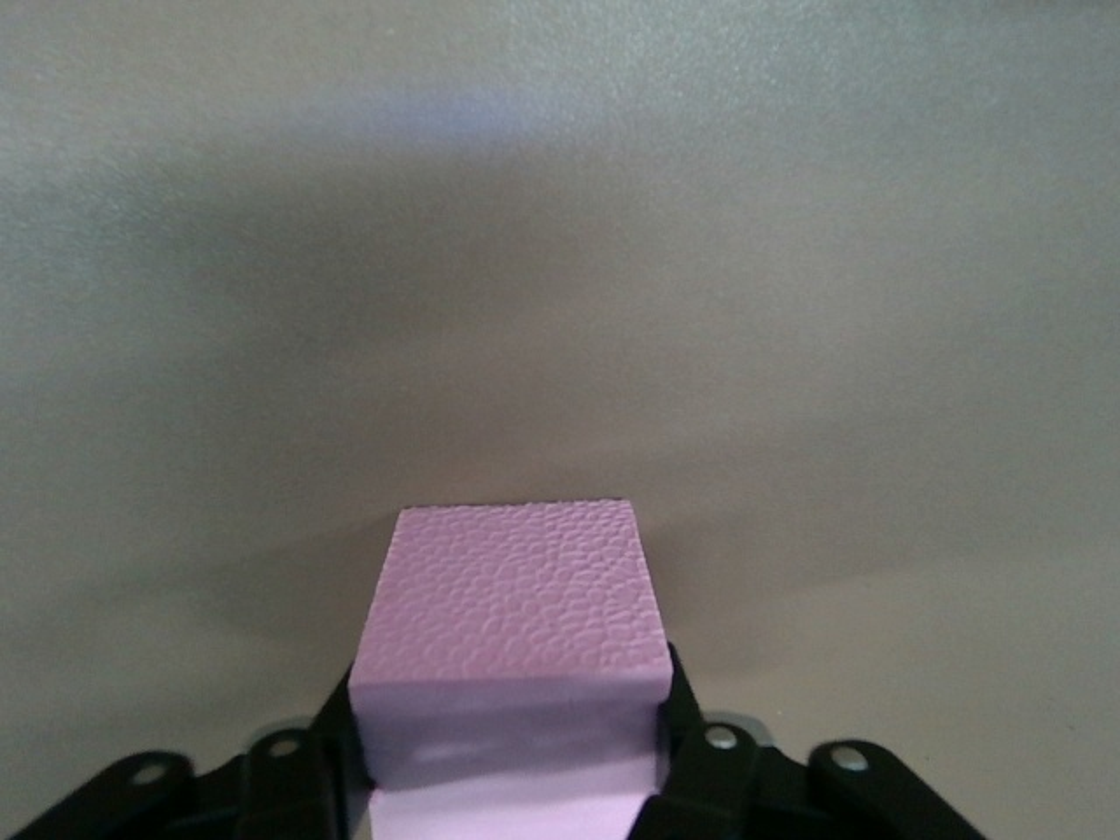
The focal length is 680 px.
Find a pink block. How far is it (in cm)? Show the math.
Position in the image: (511, 674)
Edge pixels: (354, 670), (671, 670)
Size in the image = 671 - 354 = 317 px
Real size ~ 5.7 cm
Distance from the camera = focal length * real size / size in the image = 680 * 5.7 / 317 = 12.2 cm
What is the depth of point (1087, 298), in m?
0.16
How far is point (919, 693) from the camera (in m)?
0.21
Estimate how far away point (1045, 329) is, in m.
0.16
